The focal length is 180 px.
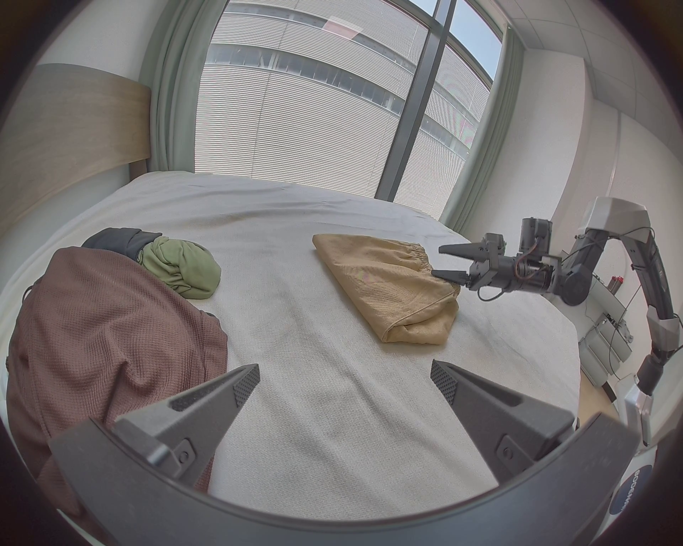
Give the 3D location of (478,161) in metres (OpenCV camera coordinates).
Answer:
(1.303, -1.063, 1.320)

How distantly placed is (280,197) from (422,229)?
2.230 ft

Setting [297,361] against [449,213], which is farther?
[449,213]

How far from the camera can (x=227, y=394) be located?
62mm

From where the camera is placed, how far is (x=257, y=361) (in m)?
0.171

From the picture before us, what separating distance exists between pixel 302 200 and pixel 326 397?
2.243ft

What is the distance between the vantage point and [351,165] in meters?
1.239

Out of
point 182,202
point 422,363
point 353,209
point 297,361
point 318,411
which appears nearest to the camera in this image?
point 318,411

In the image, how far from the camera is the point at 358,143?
3.770ft

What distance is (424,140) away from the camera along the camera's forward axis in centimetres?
119.4

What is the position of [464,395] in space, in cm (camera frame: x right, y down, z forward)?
(4.9, 4.9, 5.7)

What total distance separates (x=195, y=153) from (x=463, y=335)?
55.25 inches

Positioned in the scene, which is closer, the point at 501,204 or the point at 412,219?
the point at 412,219

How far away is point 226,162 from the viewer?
880mm

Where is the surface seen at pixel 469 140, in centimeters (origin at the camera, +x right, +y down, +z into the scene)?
(123.4, -128.0, 130.0)

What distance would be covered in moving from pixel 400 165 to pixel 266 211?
1205 millimetres

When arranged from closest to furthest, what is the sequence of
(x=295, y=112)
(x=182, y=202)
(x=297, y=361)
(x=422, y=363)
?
(x=297, y=361) < (x=422, y=363) < (x=182, y=202) < (x=295, y=112)

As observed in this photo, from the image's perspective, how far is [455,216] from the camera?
5.336 feet

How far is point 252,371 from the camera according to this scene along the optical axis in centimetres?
8.5

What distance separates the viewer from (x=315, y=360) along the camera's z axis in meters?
0.192

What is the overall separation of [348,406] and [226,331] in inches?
6.09

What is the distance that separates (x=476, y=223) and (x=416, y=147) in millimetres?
1076

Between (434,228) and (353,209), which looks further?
(434,228)
